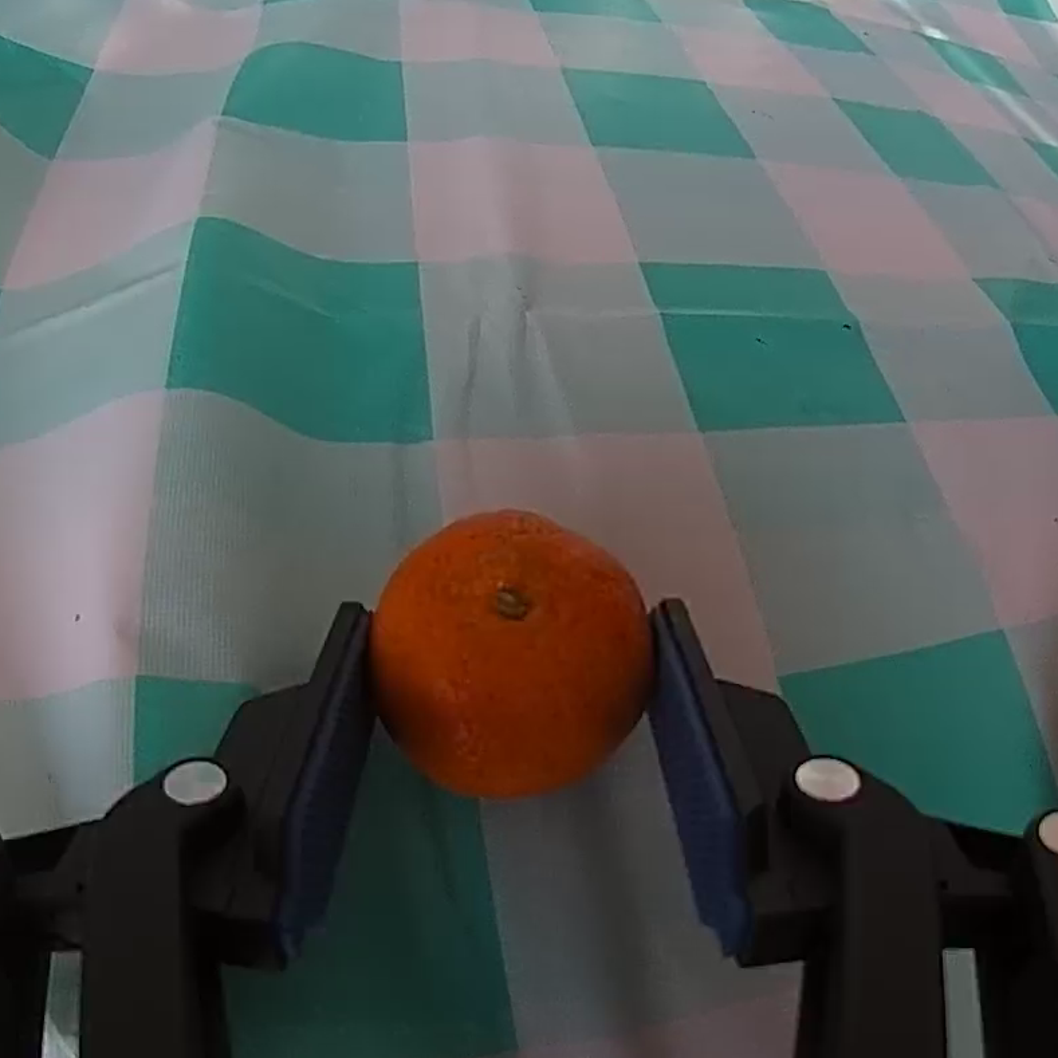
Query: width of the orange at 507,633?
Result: The orange at 507,633 measures 3.8 cm across.
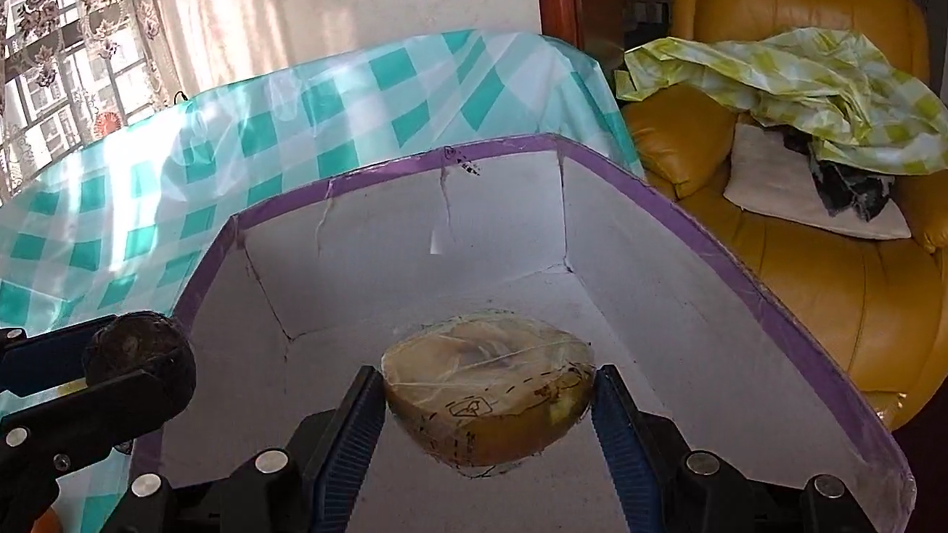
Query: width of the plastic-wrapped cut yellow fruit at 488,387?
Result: The plastic-wrapped cut yellow fruit at 488,387 measures 5.6 cm across.
